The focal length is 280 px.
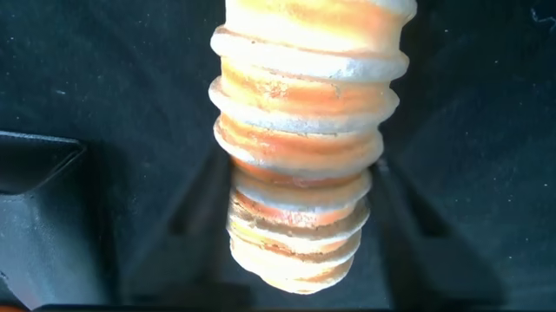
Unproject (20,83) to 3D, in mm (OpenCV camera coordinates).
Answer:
(-113, -33, 123)

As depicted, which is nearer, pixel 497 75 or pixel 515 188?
pixel 497 75

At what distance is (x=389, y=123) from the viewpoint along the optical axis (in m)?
0.116

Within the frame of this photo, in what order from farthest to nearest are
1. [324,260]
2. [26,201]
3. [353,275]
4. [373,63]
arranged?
[353,275] > [26,201] > [324,260] > [373,63]

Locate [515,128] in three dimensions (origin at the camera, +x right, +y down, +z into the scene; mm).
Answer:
(93, -12, 108)

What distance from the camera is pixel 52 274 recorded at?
0.156m

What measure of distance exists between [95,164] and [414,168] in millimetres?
161

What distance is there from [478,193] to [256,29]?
12.4 cm

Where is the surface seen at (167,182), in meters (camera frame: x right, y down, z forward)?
(-0.058, 0.012, 0.150)

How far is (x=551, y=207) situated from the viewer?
0.129 m

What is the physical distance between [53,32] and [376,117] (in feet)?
0.405

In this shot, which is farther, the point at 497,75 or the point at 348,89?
the point at 497,75

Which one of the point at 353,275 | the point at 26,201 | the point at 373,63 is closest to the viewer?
the point at 373,63

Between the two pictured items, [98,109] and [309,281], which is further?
[98,109]

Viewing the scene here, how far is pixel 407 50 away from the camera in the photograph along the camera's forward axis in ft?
0.326

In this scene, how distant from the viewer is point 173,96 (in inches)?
4.67

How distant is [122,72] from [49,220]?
79mm

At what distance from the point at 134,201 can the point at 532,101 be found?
0.629 feet

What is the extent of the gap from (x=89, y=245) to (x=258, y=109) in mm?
148

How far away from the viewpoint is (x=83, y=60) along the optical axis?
0.113 meters

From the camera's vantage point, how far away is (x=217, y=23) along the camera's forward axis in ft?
0.322

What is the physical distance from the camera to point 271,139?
0.257 feet

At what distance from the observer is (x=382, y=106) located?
0.077m
